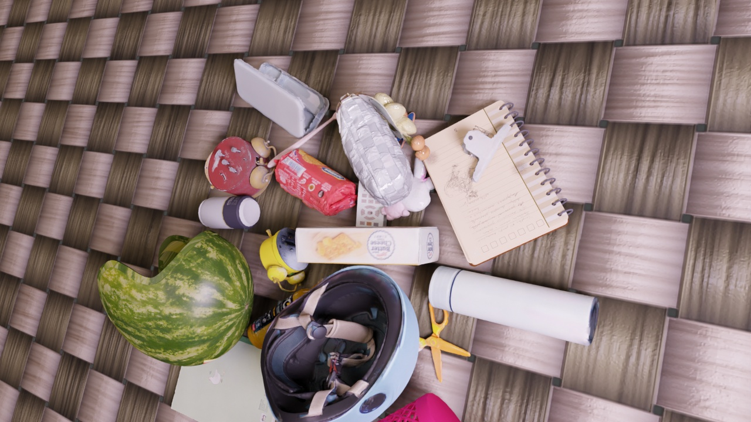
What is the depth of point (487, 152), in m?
0.80
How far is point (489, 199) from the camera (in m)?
0.81
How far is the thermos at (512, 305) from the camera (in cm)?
76.6
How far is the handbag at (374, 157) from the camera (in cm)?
84.5
